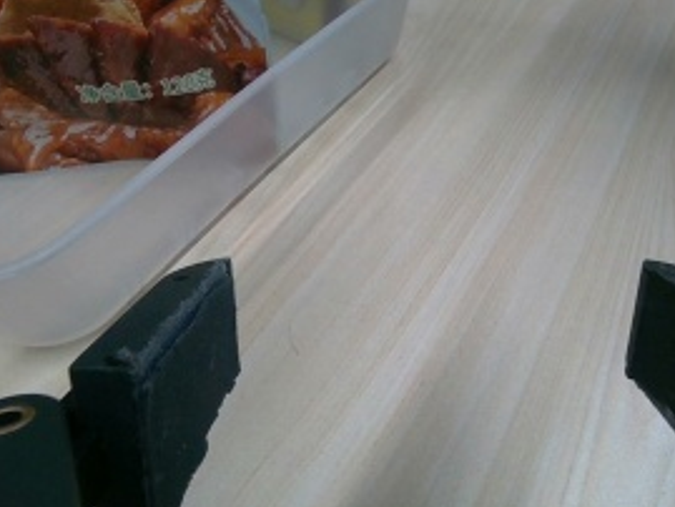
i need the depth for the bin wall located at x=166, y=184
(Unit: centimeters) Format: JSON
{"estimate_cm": 15.7}
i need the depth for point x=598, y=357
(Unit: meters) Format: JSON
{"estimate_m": 0.176}
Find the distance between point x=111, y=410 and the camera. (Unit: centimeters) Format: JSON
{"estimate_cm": 6.3}
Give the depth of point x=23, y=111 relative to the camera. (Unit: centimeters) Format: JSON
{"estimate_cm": 19.2}
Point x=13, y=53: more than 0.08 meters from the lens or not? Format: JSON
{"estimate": true}
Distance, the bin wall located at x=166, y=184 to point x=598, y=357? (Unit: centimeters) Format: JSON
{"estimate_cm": 14.7}
